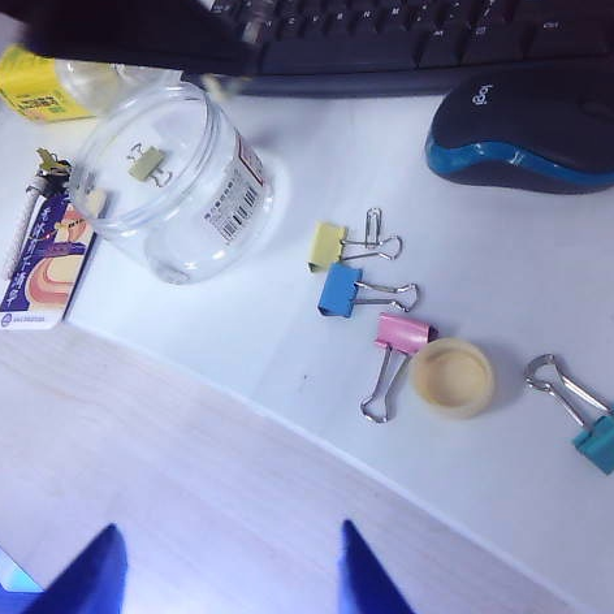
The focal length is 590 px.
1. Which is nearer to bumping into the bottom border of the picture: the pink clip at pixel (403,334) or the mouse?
The pink clip
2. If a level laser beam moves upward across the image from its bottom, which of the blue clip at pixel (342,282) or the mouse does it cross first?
The blue clip
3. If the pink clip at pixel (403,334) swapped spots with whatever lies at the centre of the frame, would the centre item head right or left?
Right
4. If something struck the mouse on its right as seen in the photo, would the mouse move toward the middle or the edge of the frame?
The middle
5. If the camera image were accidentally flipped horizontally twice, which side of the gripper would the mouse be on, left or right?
Right
